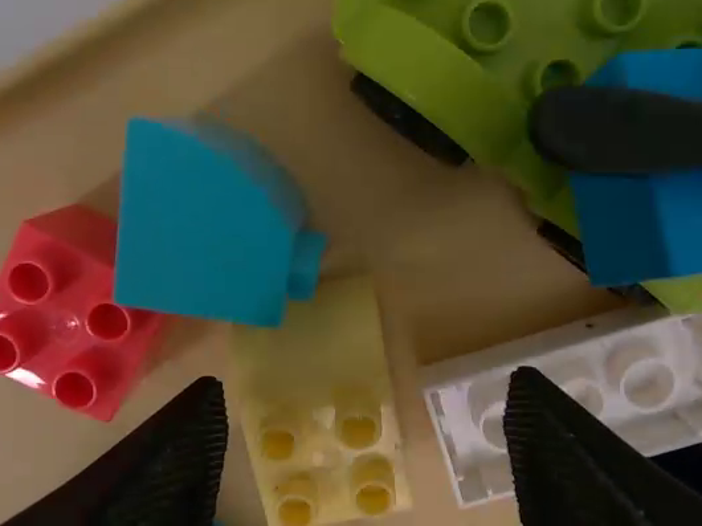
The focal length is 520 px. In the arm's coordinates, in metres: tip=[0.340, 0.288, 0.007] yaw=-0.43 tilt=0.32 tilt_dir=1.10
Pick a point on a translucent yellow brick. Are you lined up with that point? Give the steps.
Translucent yellow brick: at (318, 407)
Going straight down, the gripper lands at: (365, 370)
Gap right in the picture ≈ -0.010 m
Gap up in the picture ≈ -0.008 m
Picture right, in the arm's axes = (cos(yaw), sin(yaw)) = (cos(-0.43), sin(-0.43)) = (0.909, -0.417)
Picture up, in the arm's axes = (-sin(yaw), cos(yaw)) = (0.417, 0.909)
Move = gap right × picture right + gap up × picture up = -0.010 × (0.909, -0.417) + (-0.008) × (0.417, 0.909) = (-0.012, -0.003) m
Target = tip + move = (0.340, 0.288) + (-0.012, -0.003) = (0.328, 0.285) m
Distance to move = √((-0.012)² + (-0.003)²) = 0.012 m
Lined up (within 0.02 m)? 0.012 < 0.02, so yes
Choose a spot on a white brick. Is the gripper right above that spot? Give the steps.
White brick: at (591, 387)
Going straight down, the gripper lands at: (365, 370)
Gap right in the picture ≈ 0.051 m
Gap up in the picture ≈ -0.008 m
Picture right, in the arm's axes = (cos(yaw), sin(yaw)) = (cos(-0.43), sin(-0.43)) = (0.909, -0.417)
Picture up, in the arm's axes = (-sin(yaw), cos(yaw)) = (0.417, 0.909)
Move = gap right × picture right + gap up × picture up = 0.051 × (0.909, -0.417) + (-0.008) × (0.417, 0.909) = (0.043, -0.029) m
Target = tip + move = (0.340, 0.288) + (0.043, -0.029) = (0.383, 0.259) m
Distance to move = √(0.043² + (-0.029)²) = 0.052 m
Lined up (within 0.02 m)? 0.052 ≥ 0.02, so no
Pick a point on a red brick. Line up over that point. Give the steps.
Red brick: at (61, 314)
Going straight down, the gripper lands at: (365, 370)
Gap right in the picture ≈ -0.061 m
Gap up in the picture ≈ 0.013 m
Picture right, in the arm's axes = (cos(yaw), sin(yaw)) = (cos(-0.43), sin(-0.43)) = (0.909, -0.417)
Picture up, in the arm's axes = (-sin(yaw), cos(yaw)) = (0.417, 0.909)
Move = gap right × picture right + gap up × picture up = -0.061 × (0.909, -0.417) + 0.013 × (0.417, 0.909) = (-0.050, 0.037) m
Target = tip + move = (0.340, 0.288) + (-0.050, 0.037) = (0.290, 0.325) m
Distance to move = √((-0.050)² + 0.037²) = 0.062 m
Lined up to begin with (within 0.02 m)? 0.062 ≥ 0.02, so no
